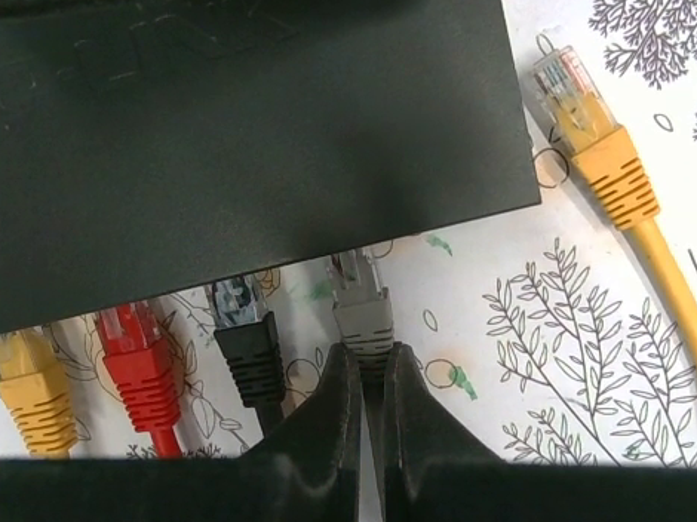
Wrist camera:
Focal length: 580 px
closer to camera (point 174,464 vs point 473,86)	Point 174,464.
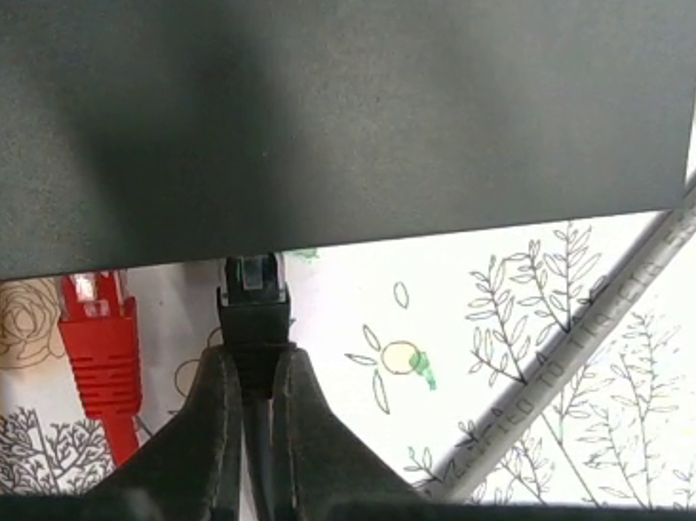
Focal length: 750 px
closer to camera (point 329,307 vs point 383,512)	Point 383,512.
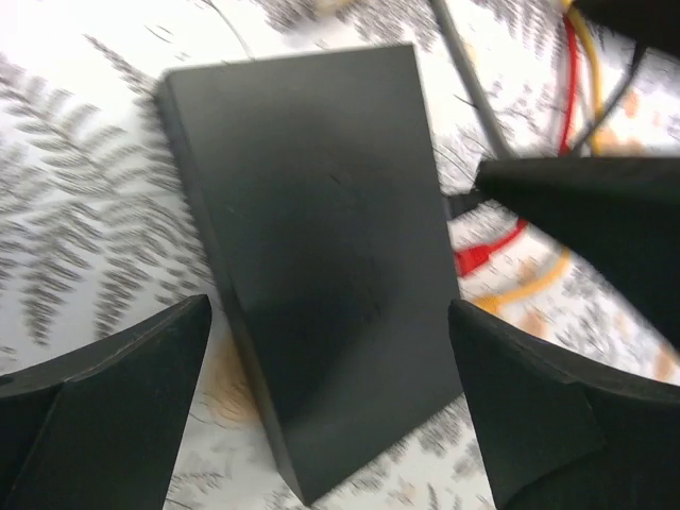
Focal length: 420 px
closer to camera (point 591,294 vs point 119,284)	Point 119,284.
